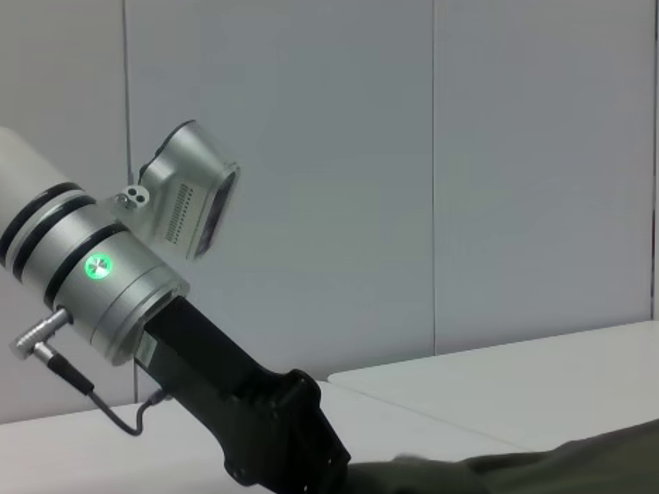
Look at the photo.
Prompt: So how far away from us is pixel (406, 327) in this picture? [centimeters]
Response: 105.2 cm

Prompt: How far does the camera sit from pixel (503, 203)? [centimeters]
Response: 112.5 cm

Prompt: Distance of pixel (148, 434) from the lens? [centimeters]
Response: 74.6 cm

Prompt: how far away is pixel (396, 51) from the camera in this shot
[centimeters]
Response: 100.8 cm

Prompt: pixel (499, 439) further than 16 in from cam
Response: yes

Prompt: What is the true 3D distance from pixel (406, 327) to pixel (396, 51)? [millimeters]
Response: 334 mm

